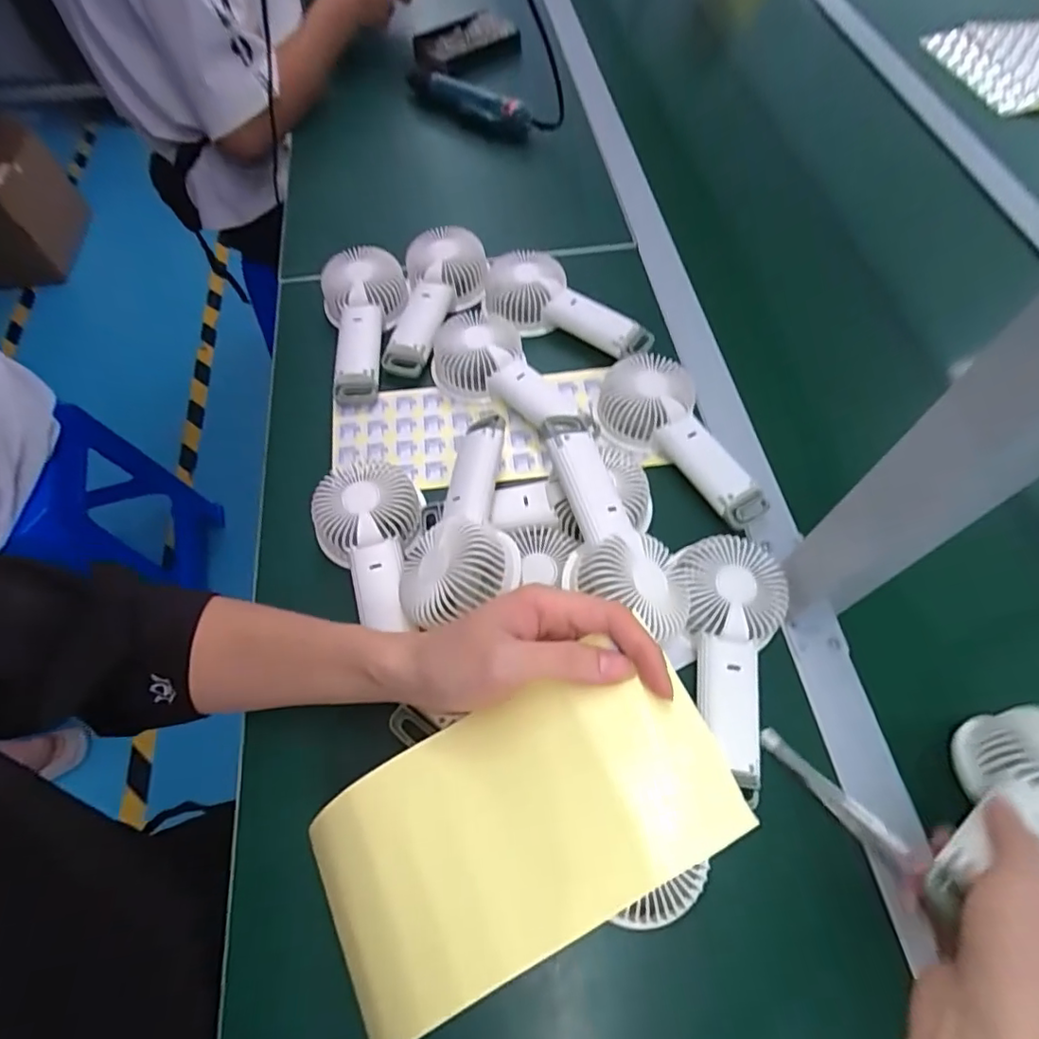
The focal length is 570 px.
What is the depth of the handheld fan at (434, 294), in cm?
57.3
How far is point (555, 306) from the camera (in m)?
0.55
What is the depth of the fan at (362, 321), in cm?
56.2
